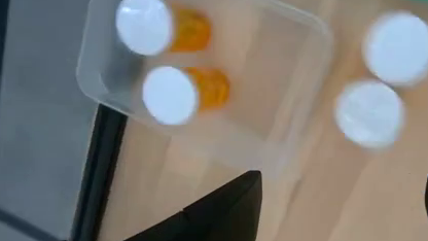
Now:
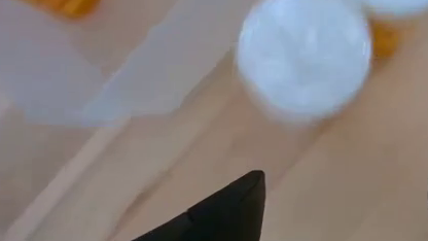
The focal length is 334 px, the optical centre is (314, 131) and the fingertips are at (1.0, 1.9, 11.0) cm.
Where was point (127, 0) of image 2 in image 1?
[246, 86]
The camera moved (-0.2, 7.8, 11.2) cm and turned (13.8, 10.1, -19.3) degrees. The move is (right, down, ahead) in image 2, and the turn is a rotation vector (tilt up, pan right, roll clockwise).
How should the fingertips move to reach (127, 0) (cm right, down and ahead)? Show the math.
In image 1: (246, 86)
Lens distortion: small
Corrected for the turn = (246, 86) rotated by (-13.8, -10.1, 19.3) degrees = (190, 134)
Shift in y = 134 - 0 = 134 px
Pixels from centre = 134 - 131 = 3 px
Depth = (focal length · move down - pixels from centre · move ahead) / shift = (334 · 7.8 - 3 · 11.2) / 134 = (2605.2 - 33.6) / 134 = 2571.6 / 134 = 19.2 cm
Right of the camera ≈ -10.9 cm
Down from the camera ≈ -7.7 cm
Offset = (right, down, depth) - fingertips = (-10.9, -7.7, 19.2) - (1.0, 1.9, 11.0) = (-11.9, -9.6, 8.2) cm
Between the fingers? no
